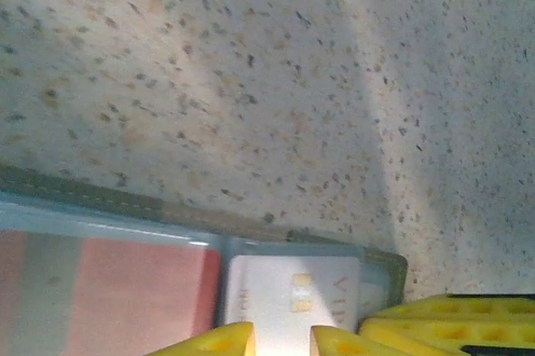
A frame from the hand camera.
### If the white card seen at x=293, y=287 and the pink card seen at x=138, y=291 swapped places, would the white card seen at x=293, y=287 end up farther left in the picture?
Yes.

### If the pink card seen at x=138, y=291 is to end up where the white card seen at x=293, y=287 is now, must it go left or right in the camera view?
Right.

